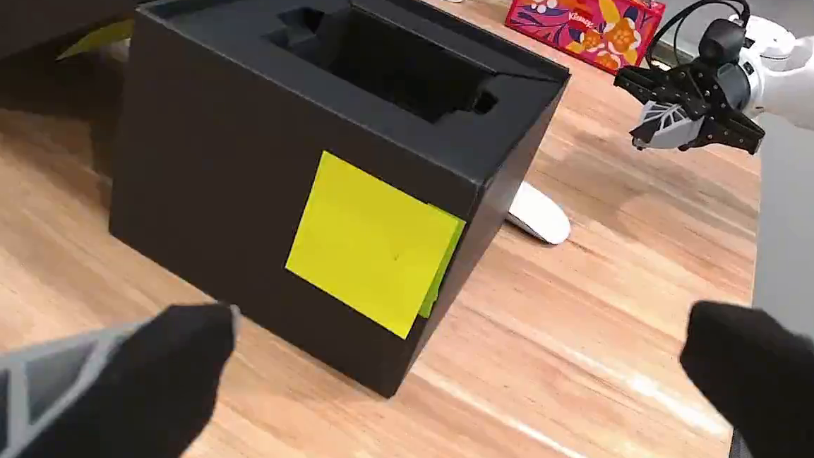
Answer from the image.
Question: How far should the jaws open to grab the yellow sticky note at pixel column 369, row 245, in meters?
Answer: My estimate is 0.080 meters.

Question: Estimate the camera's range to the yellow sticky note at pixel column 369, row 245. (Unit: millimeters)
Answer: The depth is 349 millimeters.

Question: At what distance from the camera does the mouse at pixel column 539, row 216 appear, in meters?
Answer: 0.595 meters.

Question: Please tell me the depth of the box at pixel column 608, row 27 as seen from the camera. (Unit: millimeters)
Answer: 1078 millimeters.

